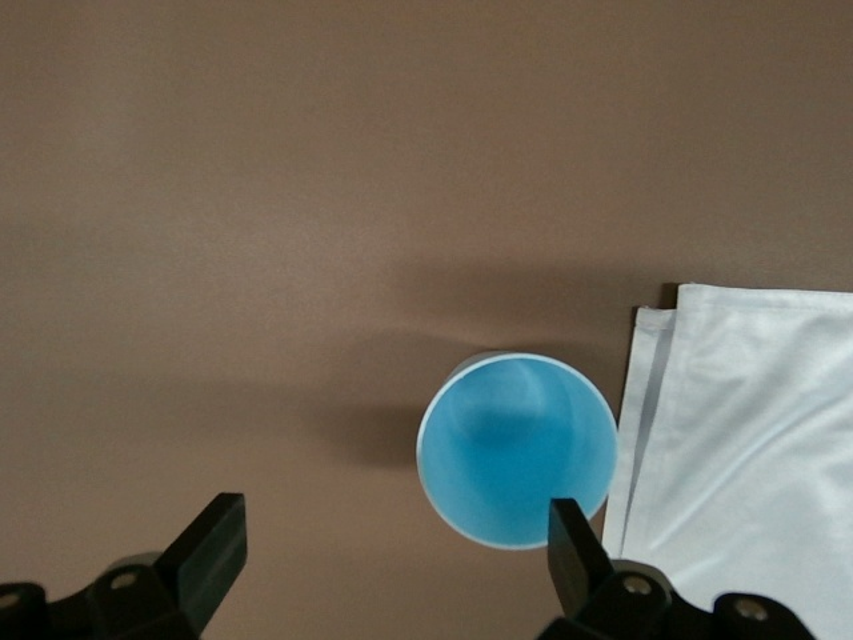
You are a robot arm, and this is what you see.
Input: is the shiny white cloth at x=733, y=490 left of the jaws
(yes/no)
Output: no
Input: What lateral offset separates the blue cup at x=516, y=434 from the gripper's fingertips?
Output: 5.7 centimetres to the right
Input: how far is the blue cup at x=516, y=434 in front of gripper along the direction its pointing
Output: 11.6 centimetres
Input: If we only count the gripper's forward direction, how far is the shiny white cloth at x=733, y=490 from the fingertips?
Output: 11.1 centimetres
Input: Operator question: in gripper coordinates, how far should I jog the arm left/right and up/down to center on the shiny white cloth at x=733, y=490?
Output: 17.5 centimetres to the right; 3.7 centimetres down
